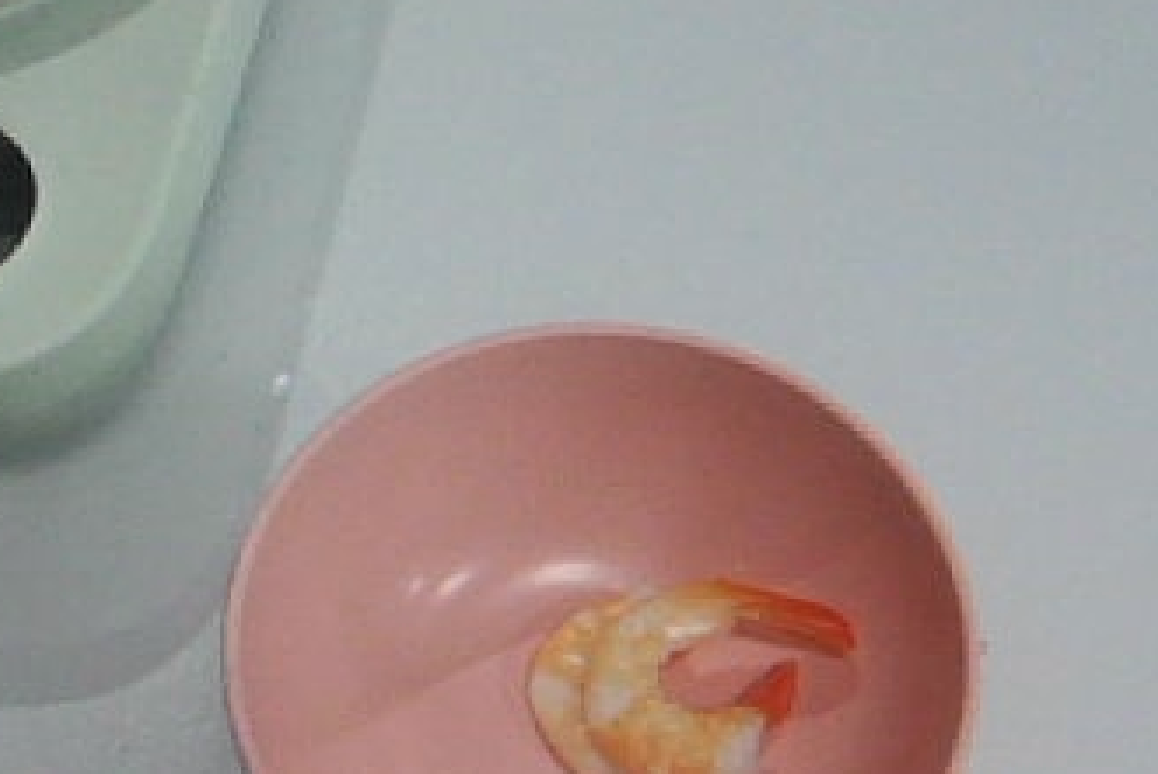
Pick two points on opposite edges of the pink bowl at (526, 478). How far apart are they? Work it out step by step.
Physical size ≈ 13.3 cm
Edge pixels: (229, 661), (974, 661)
Size in the image = 974 − 229 = 745 px
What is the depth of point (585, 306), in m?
0.415
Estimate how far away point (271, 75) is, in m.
0.450
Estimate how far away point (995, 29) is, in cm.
45.7
